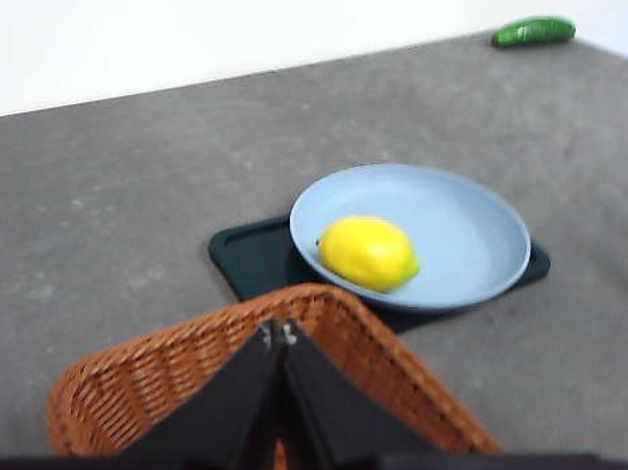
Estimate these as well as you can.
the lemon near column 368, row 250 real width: 5.5 centimeters.
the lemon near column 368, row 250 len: 7.7 centimeters.
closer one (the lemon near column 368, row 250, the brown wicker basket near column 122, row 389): The brown wicker basket.
